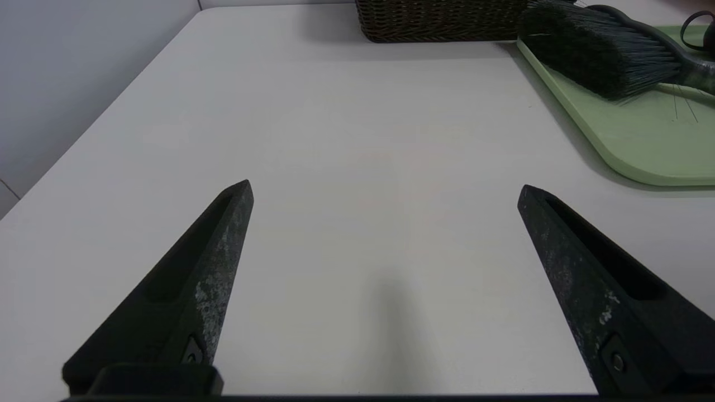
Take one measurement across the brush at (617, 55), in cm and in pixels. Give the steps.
Actual size ≈ 7.7 cm
Opposite edges: (598, 94), (635, 21)
Apparent size = sqrt((635 - 598)^2 + (94 - 21)^2) = 82 px
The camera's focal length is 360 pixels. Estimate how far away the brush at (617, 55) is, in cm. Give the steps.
Distance = focal length * actual size / apparent size = 360 * 7.7 / 82 = 33.8 cm
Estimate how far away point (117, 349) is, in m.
0.063
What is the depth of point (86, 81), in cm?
35.6
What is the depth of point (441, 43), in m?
0.424
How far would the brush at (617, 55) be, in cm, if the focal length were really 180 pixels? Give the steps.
Distance = focal length * actual size / apparent size = 180 * 7.7 / 82 = 16.9 cm
